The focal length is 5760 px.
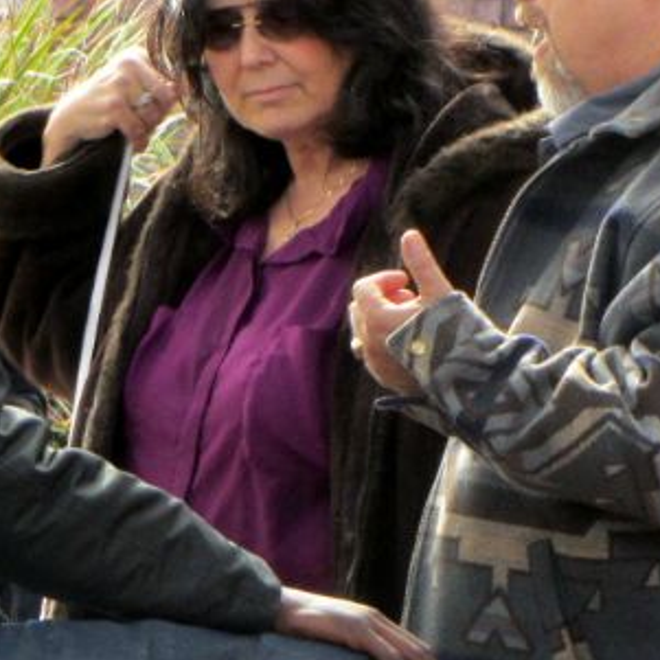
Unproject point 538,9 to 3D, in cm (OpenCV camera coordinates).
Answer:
(24, -38, 676)

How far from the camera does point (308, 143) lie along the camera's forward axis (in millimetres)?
8044

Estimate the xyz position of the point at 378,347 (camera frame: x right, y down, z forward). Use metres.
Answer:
(0.05, 0.02, 6.37)

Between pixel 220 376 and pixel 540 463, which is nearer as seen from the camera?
pixel 540 463

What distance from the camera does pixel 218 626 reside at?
19.8 ft

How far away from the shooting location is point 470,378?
6.16 meters

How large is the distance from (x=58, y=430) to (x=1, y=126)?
2101mm

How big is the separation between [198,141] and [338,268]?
0.58 meters

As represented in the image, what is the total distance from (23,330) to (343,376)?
1.49m

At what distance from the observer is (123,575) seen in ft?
19.5

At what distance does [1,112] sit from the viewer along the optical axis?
12.3 m

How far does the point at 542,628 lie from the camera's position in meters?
6.41

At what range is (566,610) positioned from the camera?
6402 millimetres

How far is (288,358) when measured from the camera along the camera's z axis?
7597 mm

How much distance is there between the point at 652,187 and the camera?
6330mm

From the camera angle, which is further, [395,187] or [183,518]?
[395,187]

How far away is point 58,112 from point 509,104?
3.20 ft

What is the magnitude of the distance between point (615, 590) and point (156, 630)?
60cm

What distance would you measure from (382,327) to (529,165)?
4.42 feet

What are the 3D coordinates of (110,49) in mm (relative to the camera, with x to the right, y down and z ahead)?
(-496, -635, 13013)

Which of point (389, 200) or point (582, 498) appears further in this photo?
point (389, 200)
